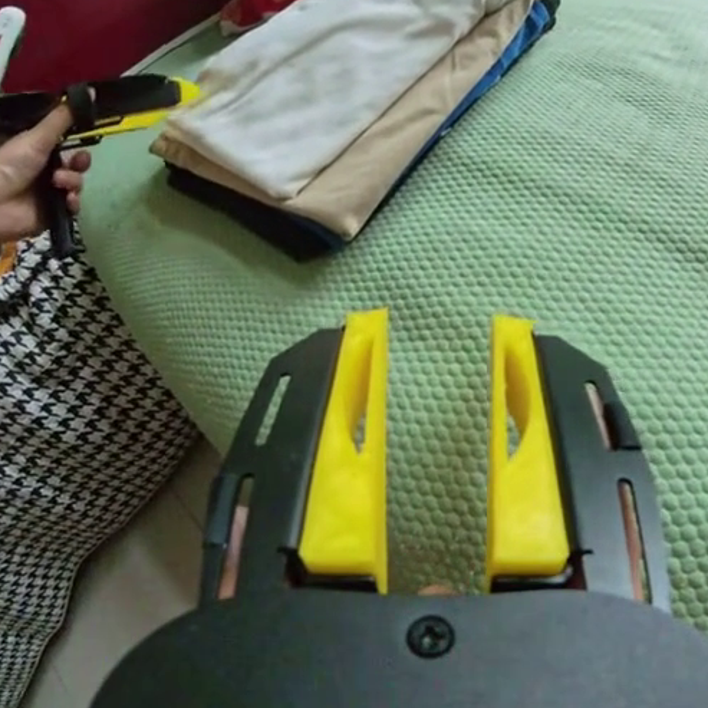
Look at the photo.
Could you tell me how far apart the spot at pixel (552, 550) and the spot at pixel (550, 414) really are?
3.1 cm
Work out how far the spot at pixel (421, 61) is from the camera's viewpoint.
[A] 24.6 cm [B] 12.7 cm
[A]
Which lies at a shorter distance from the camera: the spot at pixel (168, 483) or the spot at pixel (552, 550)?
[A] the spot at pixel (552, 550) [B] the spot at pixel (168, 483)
[A]
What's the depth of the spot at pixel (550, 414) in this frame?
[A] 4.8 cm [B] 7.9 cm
[B]
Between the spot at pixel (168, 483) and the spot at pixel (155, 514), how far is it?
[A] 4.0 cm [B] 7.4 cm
[B]
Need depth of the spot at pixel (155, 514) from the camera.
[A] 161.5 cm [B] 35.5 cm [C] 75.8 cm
[C]
